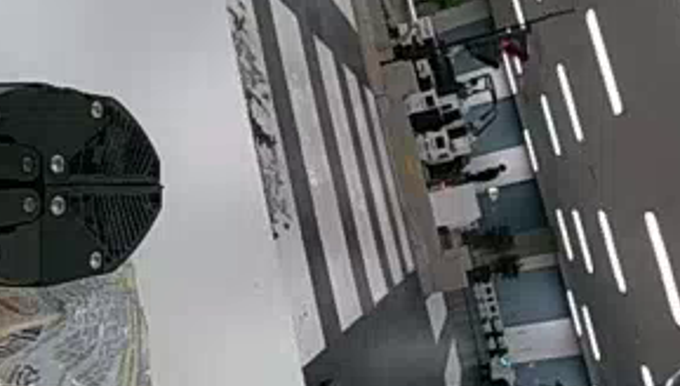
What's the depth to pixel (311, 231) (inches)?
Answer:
About 119.4 inches
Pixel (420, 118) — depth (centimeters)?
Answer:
About 932.7 centimeters
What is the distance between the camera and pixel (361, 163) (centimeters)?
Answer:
About 479.9 centimeters
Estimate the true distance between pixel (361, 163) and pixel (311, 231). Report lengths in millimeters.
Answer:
About 1874 millimeters
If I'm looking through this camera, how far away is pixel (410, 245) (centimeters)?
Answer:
About 653.3 centimeters
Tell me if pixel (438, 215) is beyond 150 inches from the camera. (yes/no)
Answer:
Yes
